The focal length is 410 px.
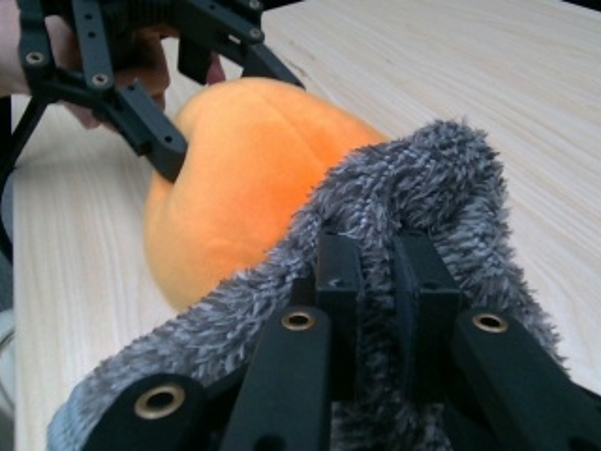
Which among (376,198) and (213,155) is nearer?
(376,198)

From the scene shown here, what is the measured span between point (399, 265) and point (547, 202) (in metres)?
0.209

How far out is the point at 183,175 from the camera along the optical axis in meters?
0.150

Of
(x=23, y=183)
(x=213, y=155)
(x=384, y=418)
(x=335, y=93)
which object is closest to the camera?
(x=384, y=418)

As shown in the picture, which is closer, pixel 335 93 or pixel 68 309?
pixel 68 309

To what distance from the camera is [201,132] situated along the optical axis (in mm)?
146

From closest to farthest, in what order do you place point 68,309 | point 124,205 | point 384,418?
point 384,418 → point 68,309 → point 124,205

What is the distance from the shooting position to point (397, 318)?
84mm

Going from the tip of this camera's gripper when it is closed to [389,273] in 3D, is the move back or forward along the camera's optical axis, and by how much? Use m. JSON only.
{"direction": "back", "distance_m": 0.022}

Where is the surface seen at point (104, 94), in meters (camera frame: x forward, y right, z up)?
(0.161, -0.075, 0.050)

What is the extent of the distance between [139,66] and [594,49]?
1.353 feet

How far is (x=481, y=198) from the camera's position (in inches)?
4.20

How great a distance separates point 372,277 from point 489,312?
0.027 metres

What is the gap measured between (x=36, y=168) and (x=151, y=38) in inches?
6.81

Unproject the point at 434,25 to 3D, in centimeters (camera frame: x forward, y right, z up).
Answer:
(45.8, 15.5, 23.0)

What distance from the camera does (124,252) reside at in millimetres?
257

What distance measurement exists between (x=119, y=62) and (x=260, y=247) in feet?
0.511

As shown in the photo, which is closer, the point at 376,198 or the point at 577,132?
the point at 376,198

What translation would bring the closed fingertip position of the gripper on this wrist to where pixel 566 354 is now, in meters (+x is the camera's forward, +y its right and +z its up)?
(0.065, 0.104, -0.052)

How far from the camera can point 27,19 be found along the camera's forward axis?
0.541 ft

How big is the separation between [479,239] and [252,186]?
69 mm

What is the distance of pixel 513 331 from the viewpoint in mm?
64

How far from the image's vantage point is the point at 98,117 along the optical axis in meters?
0.170

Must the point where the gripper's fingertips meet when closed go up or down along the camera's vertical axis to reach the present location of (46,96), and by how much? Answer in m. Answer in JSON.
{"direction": "up", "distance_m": 0.057}

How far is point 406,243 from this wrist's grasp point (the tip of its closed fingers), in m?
0.024

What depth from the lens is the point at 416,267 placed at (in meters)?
0.078

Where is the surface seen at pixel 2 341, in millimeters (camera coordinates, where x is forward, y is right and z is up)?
(309, -214, -84)
